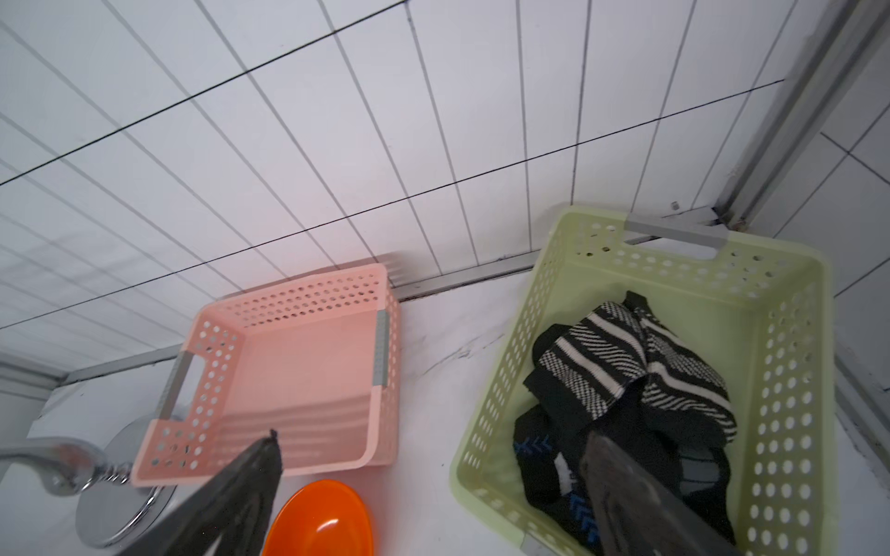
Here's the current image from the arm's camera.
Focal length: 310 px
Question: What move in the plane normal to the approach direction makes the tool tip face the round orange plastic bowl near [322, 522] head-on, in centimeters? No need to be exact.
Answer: 11 cm left / 26 cm down.

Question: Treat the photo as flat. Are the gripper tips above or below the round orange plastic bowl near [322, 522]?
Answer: Above.

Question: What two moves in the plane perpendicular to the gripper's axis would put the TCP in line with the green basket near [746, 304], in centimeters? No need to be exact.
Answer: 31 cm right / 7 cm down.

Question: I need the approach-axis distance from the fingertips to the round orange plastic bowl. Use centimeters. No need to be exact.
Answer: 11 cm.

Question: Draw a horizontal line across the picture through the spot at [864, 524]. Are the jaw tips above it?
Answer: Yes.

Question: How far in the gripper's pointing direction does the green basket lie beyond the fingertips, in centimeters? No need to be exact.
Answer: 21 cm.

